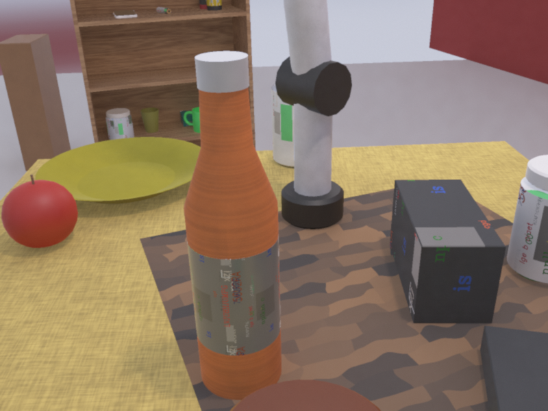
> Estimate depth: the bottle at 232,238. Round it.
33 centimeters from the camera.
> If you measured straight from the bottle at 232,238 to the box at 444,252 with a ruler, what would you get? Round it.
Around 18 centimeters, point to point.
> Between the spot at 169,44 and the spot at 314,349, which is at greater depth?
My answer is the spot at 169,44.
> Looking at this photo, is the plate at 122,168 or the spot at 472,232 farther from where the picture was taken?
The plate at 122,168, by depth.
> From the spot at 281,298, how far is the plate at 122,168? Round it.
Around 38 centimeters.
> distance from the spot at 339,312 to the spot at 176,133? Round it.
It's about 161 centimeters.
